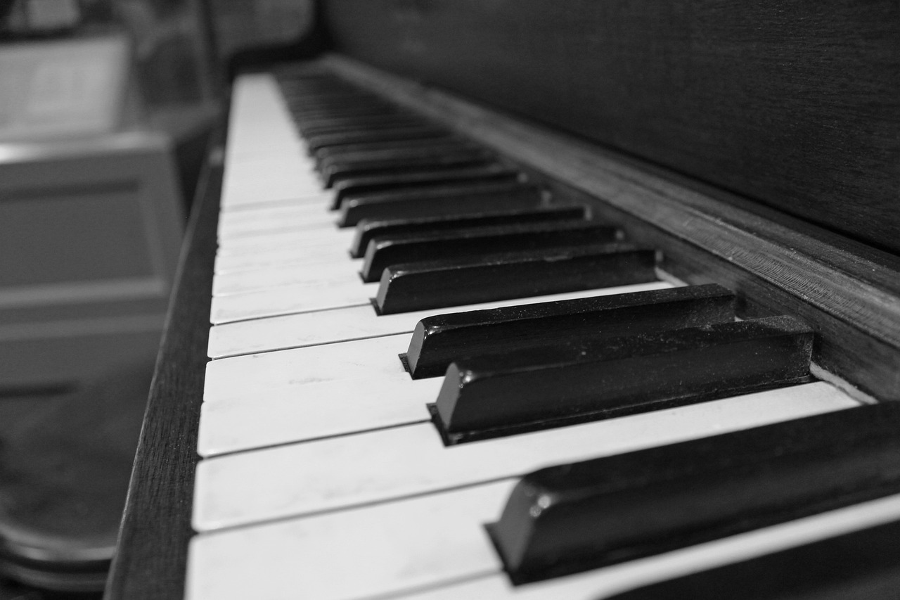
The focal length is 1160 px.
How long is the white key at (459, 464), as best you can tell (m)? 0.147m
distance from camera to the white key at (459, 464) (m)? 0.256m
